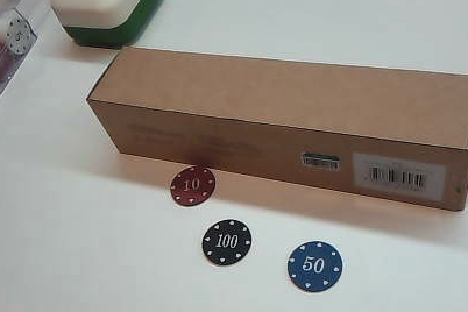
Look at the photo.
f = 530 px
Q: Which is longer in reality, the black chip @ <227, 240> or the rectangular box @ <385, 133>?
A: rectangular box
Q: If the fingers spread to 0.064 m, is the red chip @ <195, 183> narrow enough for them? Return a boolean.
A: True
Q: If the black chip @ <227, 240> stays put, which way does the rectangular box @ <385, 133> go to reach it, right or left?
A: left
Q: Is the blue chip @ <316, 263> too wide to fit between the fingers when they open to 0.017 m? Return a boolean.
A: True
Q: With the rectangular box @ <385, 133> as reference, answer right or left: where is the red chip @ <195, 183> in the image?
A: left
